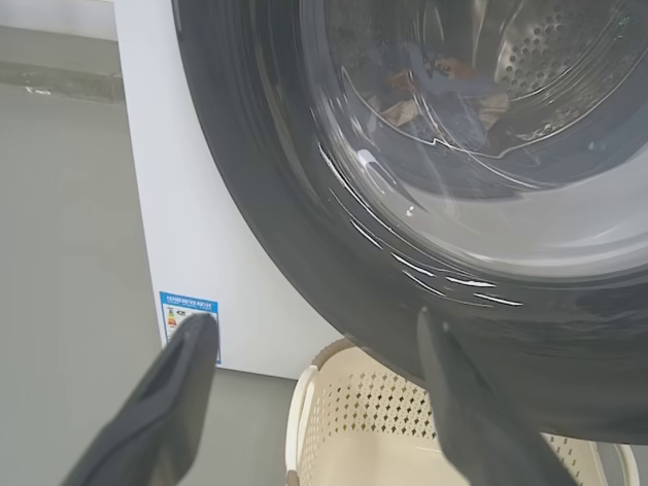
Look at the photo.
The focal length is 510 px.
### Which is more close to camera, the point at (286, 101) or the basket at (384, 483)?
point at (286, 101)

